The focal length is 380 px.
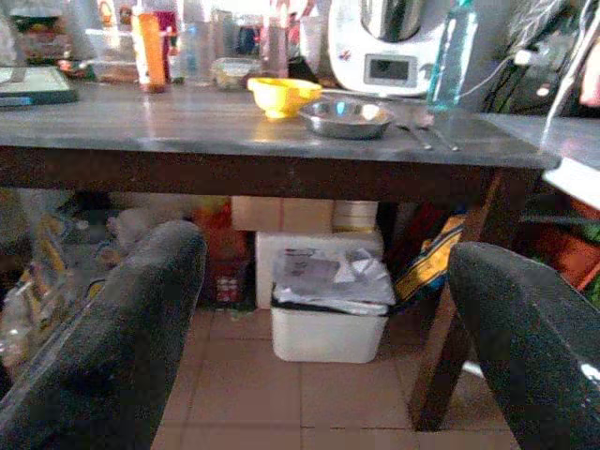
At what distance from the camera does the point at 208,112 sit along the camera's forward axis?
0.682 meters

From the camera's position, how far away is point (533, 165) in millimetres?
560

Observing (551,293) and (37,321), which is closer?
(551,293)

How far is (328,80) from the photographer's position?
1.069 meters

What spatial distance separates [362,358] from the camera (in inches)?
42.97

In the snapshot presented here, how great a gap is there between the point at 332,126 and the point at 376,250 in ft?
2.021

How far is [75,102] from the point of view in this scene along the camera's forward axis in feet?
2.323

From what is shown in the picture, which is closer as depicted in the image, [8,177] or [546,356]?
[546,356]

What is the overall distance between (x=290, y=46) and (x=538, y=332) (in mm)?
1123

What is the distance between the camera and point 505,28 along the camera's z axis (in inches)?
39.93

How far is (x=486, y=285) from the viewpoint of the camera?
3.36 inches

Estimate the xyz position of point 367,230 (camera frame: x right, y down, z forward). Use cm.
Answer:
(20.3, 2.3, 118.2)

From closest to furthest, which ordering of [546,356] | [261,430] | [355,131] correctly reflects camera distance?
[546,356] < [355,131] < [261,430]

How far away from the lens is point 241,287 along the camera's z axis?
4.086 feet

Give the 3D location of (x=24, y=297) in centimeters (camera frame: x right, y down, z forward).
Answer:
(-78.8, 21.3, 107.4)

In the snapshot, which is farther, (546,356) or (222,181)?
(222,181)

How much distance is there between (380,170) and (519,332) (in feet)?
1.712

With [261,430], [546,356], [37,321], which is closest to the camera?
[546,356]

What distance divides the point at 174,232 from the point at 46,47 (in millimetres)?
1173

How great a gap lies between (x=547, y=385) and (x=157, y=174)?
22.57 inches

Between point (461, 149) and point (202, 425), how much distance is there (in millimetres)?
847

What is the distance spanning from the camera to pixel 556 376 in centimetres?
6.3

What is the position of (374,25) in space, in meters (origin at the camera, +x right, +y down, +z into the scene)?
(0.174, -0.475, 0.914)
